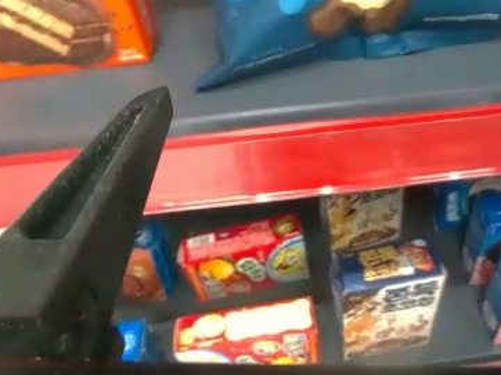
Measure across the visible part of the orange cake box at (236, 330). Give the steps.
Physical span ≈ 15.8 cm
Opposite edges: (175, 330), (317, 330)
Apparent span = 317 - 175 = 142 px
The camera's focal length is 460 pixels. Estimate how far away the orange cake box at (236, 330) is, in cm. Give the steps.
Depth = focal length * physical span / apparent span = 460 * 15.8 / 142 = 51.2 cm
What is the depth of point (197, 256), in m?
0.574
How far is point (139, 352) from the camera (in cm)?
48.2
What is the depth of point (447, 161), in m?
0.257
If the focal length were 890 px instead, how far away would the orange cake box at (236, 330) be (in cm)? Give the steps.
Depth = focal length * physical span / apparent span = 890 * 15.8 / 142 = 99.0 cm
